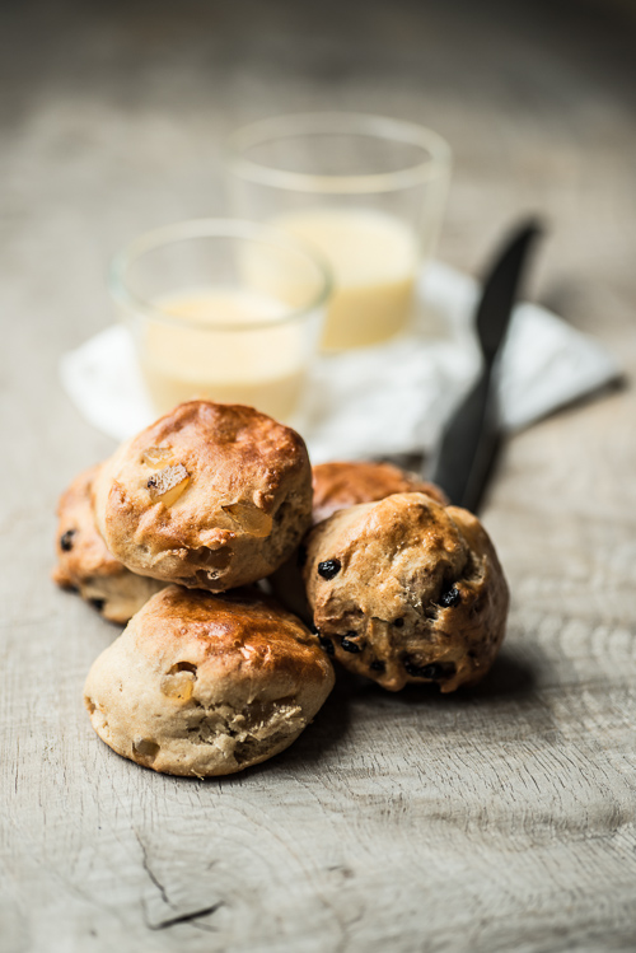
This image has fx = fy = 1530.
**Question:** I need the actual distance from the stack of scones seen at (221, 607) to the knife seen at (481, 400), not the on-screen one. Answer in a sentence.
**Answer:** The estimated distance from the knife seen at (481, 400) to the stack of scones seen at (221, 607) is 16.3 centimeters.

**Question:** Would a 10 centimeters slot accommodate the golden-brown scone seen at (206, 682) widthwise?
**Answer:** yes

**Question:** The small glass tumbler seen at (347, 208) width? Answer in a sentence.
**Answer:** The estimated width of the small glass tumbler seen at (347, 208) is 9.0 centimeters.

